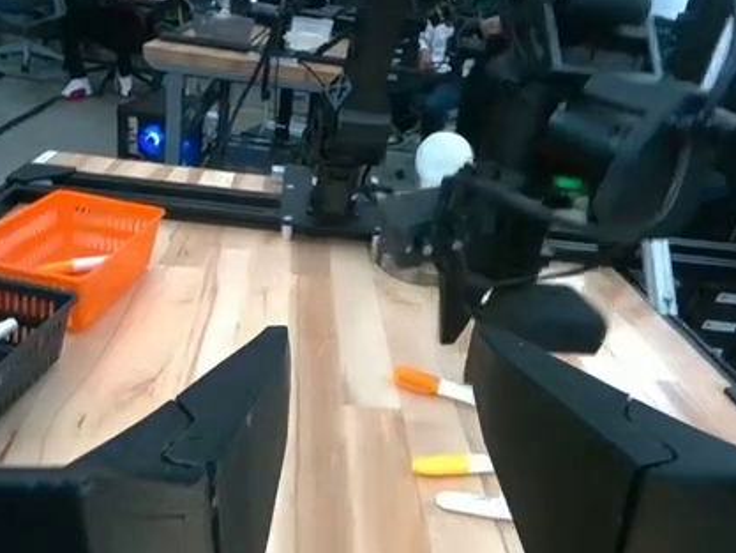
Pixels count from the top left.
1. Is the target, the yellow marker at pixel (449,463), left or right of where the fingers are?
Right.
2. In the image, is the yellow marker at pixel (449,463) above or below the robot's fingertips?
Below.
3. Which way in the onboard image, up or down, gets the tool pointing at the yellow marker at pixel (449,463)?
Down.
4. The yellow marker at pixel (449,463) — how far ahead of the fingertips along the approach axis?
Around 20.9 cm.
